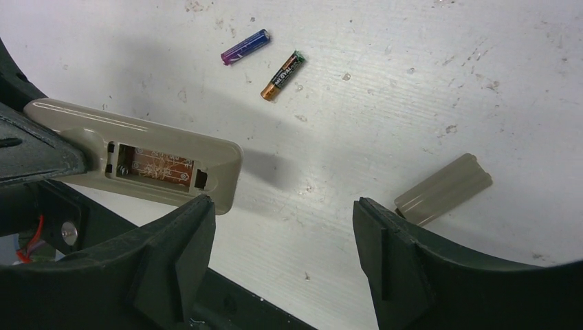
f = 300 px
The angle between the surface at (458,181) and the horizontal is 10°.
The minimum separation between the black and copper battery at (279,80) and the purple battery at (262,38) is 2.5 cm.
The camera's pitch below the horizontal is 66°.
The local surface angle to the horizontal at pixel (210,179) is 31°.
